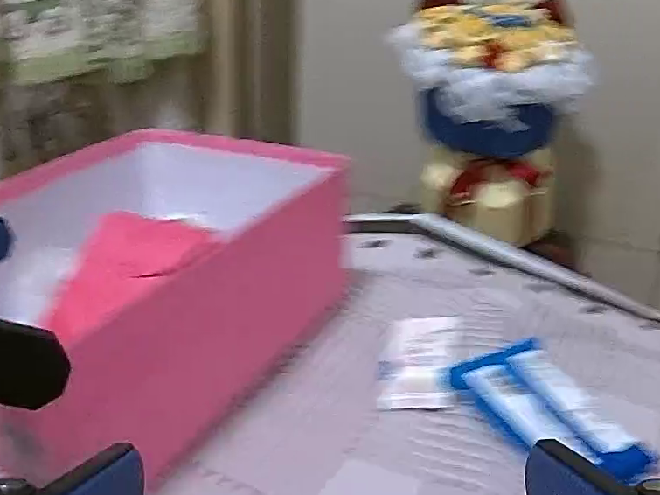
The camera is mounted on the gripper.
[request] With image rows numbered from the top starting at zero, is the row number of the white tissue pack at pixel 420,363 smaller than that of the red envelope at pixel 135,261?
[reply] no
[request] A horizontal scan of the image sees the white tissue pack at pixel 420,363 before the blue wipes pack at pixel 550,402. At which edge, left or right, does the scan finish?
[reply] right
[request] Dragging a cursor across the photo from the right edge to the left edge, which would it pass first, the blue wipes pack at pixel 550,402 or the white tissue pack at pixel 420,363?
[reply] the blue wipes pack
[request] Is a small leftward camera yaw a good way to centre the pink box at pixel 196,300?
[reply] yes
